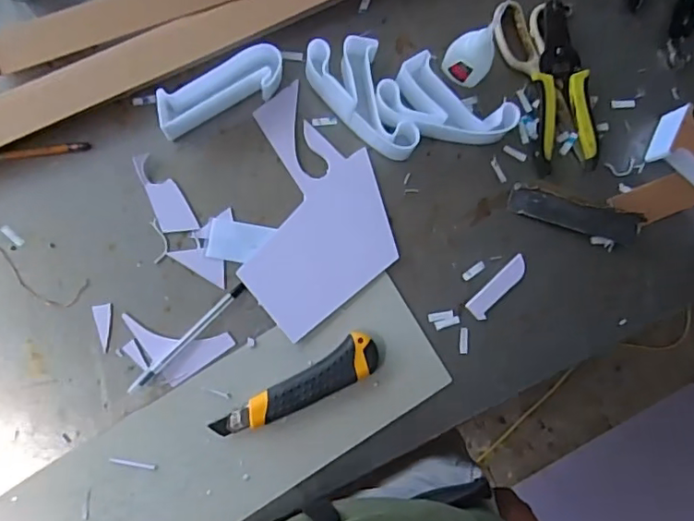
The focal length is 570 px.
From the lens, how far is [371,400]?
1.821ft

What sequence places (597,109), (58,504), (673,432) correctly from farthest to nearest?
(673,432), (597,109), (58,504)

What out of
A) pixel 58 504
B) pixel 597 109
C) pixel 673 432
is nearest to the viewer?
pixel 58 504

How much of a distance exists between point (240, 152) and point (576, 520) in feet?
3.830

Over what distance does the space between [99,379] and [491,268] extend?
0.397m

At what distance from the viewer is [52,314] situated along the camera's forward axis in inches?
21.09

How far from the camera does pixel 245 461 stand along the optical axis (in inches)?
21.17

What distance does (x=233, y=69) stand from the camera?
0.535 meters

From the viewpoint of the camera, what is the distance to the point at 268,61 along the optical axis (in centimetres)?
53.9

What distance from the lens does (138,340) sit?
540mm

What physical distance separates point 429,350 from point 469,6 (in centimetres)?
36.8

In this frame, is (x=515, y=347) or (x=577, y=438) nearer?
(x=515, y=347)

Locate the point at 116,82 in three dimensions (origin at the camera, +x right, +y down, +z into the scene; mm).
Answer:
(-230, -178, 569)

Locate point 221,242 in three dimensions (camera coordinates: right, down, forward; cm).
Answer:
(-12.2, -1.8, 55.6)

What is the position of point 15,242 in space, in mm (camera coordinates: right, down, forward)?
(-315, -17, 541)

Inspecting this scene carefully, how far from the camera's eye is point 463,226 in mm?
585

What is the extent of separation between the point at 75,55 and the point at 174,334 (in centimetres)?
29.1

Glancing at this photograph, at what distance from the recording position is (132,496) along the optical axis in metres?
0.526

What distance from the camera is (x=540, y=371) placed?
581mm

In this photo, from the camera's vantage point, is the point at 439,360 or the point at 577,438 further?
the point at 577,438

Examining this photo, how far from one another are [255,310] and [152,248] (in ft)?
0.380

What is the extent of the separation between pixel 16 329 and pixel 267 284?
0.773 ft
